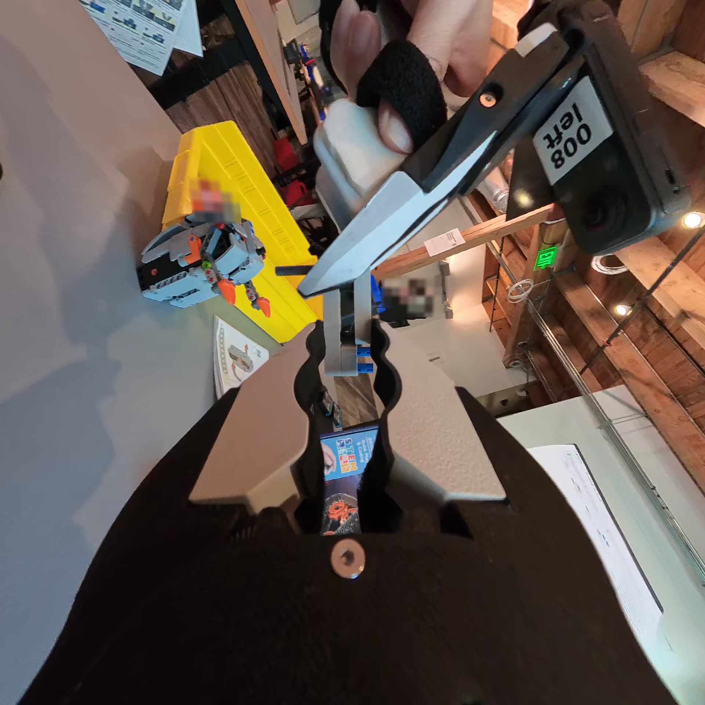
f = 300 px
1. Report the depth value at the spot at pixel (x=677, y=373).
3170 mm or so.
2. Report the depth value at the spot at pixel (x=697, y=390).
3016 mm or so.
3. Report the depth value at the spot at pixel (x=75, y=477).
198 mm or so.
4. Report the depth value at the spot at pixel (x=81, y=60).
325 mm or so.
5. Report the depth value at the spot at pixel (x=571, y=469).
553 mm or so.
